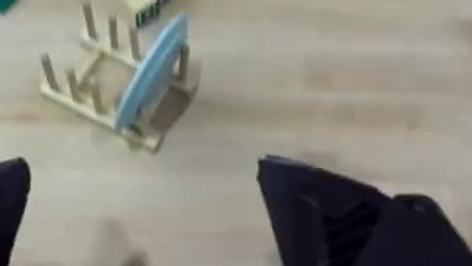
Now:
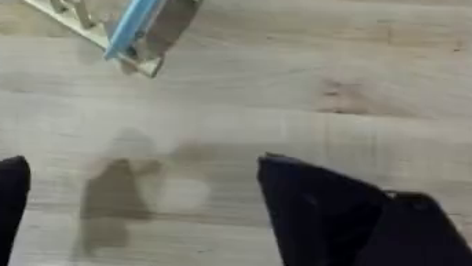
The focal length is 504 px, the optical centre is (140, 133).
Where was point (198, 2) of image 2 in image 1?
[191, 94]
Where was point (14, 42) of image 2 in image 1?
[38, 128]
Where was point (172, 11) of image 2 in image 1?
[170, 101]
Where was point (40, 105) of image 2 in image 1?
[58, 178]
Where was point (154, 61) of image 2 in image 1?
[156, 137]
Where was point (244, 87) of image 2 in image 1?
[233, 160]
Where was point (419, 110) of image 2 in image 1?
[387, 177]
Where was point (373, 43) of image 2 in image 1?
[339, 123]
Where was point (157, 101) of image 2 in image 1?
[158, 173]
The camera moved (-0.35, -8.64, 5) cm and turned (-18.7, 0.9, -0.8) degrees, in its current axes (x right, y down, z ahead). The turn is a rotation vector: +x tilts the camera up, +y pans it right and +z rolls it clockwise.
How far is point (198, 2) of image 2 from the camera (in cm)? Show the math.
Match in image 1: (191, 94)
Lens distortion: small
With the camera's turn undone = (191, 94) rotated by (18.7, -0.9, 0.8) degrees = (189, -81)
Parallax in y = -81 - 2 = -83 px
Pixels from centre = -81 - 133 = -214 px
Depth = (focal length * move down - pixels from centre * move ahead) / parallax = (504 * (-8.64) - (-214) * 5) / (-83) = (-4354.56 - (-1070)) / (-83) = -3284.56 / (-83) = 39.6 cm
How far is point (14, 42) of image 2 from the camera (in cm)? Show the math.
Match in image 1: (38, 128)
Lens distortion: small
With the camera's turn undone = (38, 128) rotated by (18.7, -0.9, 0.8) degrees = (25, -45)
Parallax in y = -45 - 42 = -87 px
Pixels from centre = -45 - 133 = -178 px
Depth = (focal length * move down - pixels from centre * move ahead) / parallax = (504 * (-8.64) - (-178) * 5) / (-87) = (-4354.56 - (-890)) / (-87) = -3464.56 / (-87) = 39.8 cm
